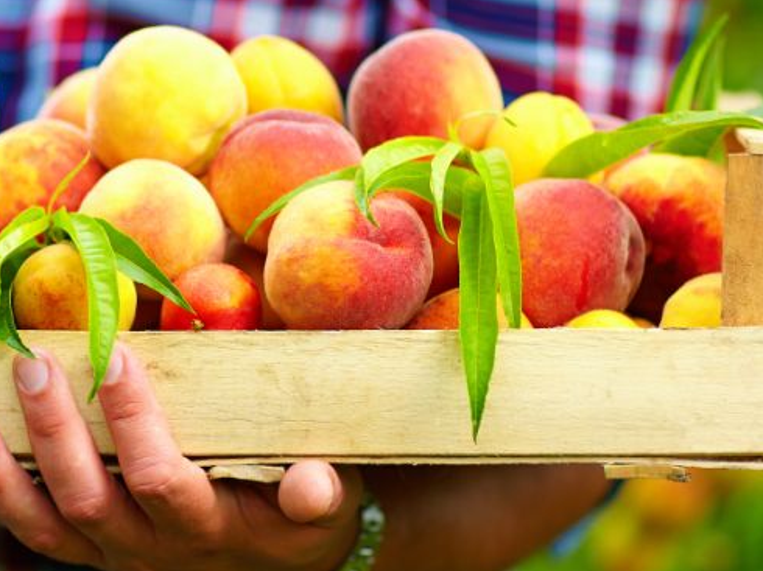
Judging from the image, the peach @ x=671, y=220 is about 0.07m long.
Measured in 3D, the distance from the pile of peaches @ x=223, y=184 to the wooden crate @ x=312, y=369 is 0.11m.
The pile of peaches is at a depth of 1.25m.
The peach @ x=671, y=220 is at a depth of 1.25m.
